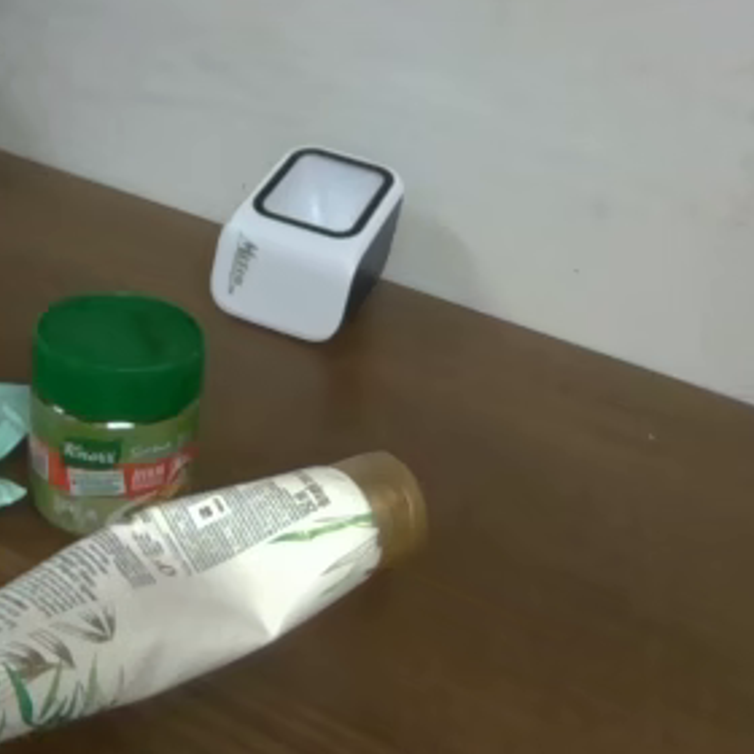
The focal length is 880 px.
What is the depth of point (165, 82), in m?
0.68
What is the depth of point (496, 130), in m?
0.60
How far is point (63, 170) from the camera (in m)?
0.74
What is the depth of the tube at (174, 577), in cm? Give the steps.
Real size ≈ 6.1 cm
Endpoints: (145, 510), (213, 668)
Size in pixels = √((213 - 145)² + (668 - 510)²) = 172 px
Depth = focal length × real size / size in pixels = 880 × 6.1 / 172 = 31.2 cm
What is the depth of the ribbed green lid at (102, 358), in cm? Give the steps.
Real size ≈ 6.1 cm
Endpoints: (36, 358), (203, 358)
Size in pixels = 203 - 36 = 167 px
Depth = focal length × real size / size in pixels = 880 × 6.1 / 167 = 32.1 cm
